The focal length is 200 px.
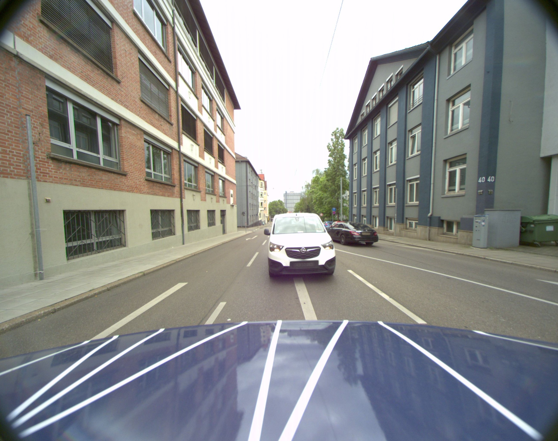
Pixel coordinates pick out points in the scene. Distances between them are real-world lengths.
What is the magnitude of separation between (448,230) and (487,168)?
14.5 feet

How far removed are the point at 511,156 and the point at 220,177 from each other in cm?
2163

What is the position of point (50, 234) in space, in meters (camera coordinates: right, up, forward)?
(-6.46, -0.34, 5.51)

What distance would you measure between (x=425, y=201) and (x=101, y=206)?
59.7 ft

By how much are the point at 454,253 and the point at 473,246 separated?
147cm

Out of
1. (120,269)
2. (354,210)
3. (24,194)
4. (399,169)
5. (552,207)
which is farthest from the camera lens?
(354,210)

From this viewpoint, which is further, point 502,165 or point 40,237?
point 502,165

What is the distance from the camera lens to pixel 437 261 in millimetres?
7889

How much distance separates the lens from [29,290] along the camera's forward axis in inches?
189

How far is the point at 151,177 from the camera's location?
10204 millimetres

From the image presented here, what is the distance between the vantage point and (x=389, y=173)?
1873 cm

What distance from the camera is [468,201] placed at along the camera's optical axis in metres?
10.9

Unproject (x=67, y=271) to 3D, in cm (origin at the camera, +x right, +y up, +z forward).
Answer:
(-644, -148, 593)

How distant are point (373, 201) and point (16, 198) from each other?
24.4m

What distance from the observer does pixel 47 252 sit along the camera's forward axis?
5.46m

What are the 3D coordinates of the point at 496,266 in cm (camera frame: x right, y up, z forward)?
(801, -161, 724)

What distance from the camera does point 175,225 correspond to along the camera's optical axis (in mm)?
12030

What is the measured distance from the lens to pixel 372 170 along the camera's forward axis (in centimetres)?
2214

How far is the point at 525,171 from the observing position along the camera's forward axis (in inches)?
388

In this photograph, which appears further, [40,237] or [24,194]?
[40,237]

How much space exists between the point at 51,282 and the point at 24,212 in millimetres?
1980

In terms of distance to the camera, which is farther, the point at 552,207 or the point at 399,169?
the point at 399,169

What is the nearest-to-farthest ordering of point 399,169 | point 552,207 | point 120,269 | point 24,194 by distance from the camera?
1. point 24,194
2. point 120,269
3. point 552,207
4. point 399,169
